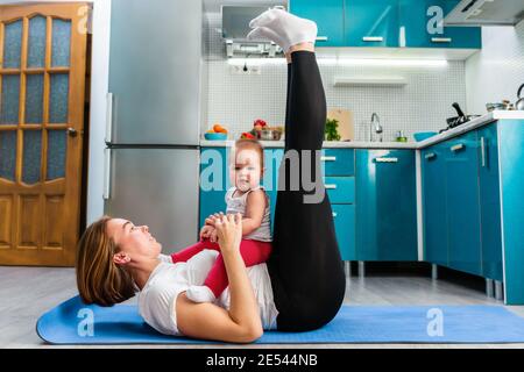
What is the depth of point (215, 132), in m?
3.244
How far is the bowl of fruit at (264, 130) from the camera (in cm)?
332.8
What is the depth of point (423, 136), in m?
3.341
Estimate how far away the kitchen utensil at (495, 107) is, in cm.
247.7
